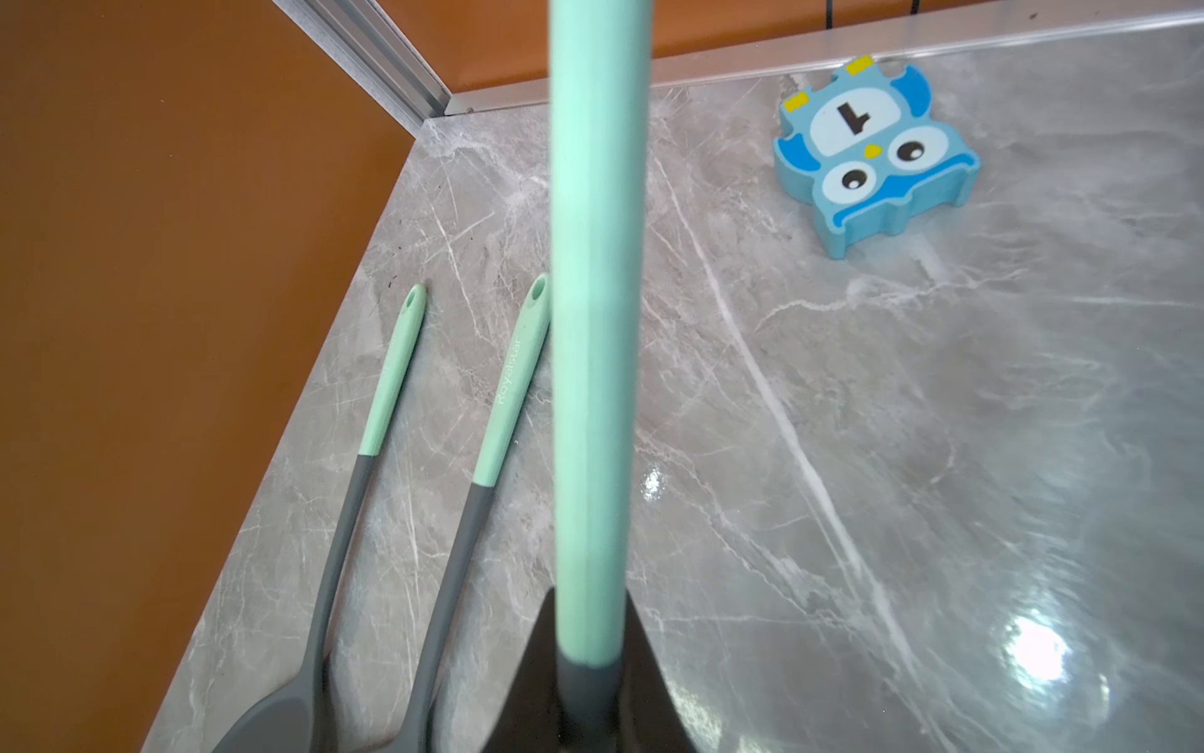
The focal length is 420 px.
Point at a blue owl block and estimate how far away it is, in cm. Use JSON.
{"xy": [867, 160], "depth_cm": 15.9}
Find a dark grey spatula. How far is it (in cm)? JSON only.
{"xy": [286, 723], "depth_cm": 22.7}
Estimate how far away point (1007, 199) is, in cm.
15.0
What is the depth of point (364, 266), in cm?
34.2
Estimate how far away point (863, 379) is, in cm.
15.5
